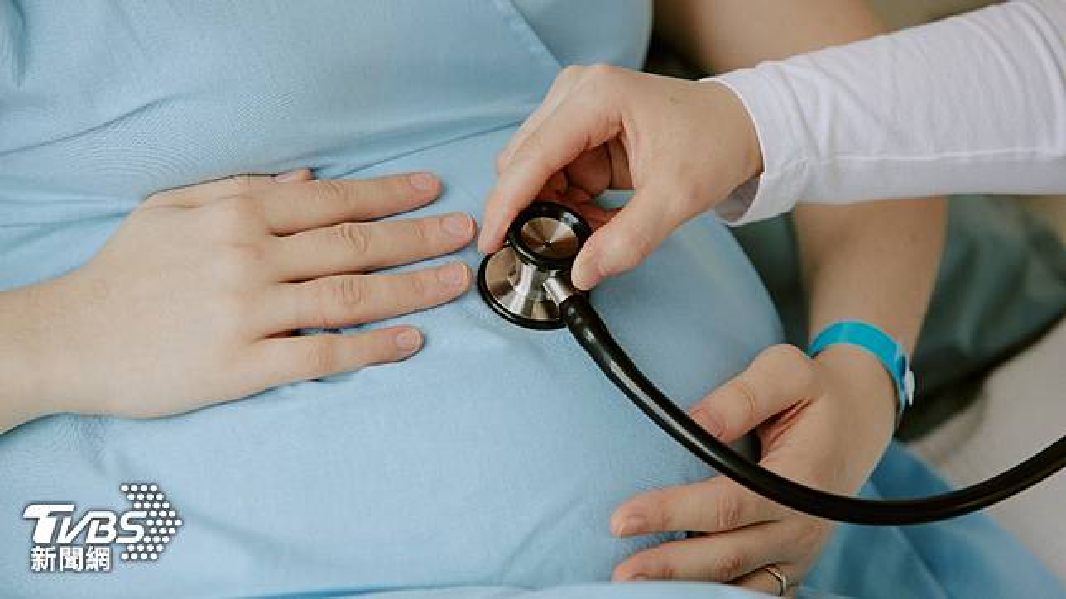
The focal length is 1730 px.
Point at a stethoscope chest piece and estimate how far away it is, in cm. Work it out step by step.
Location: (532, 265)
Edges: (505, 318), (563, 206)
Size in the image = √((563 - 505)² + (318 - 206)²) = 126 px
Actual size ≈ 5.0 cm
Depth = focal length × actual size / size in the image = 1730 × 5.0 / 126 = 68.7 cm
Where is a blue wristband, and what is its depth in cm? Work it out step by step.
Location: (874, 348)
Edges: (830, 325), (912, 384)
Size in the image = √((912 - 830)² + (384 - 325)²) = 101 px
Actual size ≈ 4.6 cm
Depth = focal length × actual size / size in the image = 1730 × 4.6 / 101 = 78.8 cm
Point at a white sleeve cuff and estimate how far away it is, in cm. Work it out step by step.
Location: (773, 151)
Edges: (760, 73), (765, 219)
Size in the image = √((765 - 760)² + (219 - 73)²) = 146 px
Actual size ≈ 5.8 cm
Depth = focal length × actual size / size in the image = 1730 × 5.8 / 146 = 68.7 cm
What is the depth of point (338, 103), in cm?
72.4
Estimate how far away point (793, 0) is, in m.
0.83
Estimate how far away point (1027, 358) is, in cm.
88.0
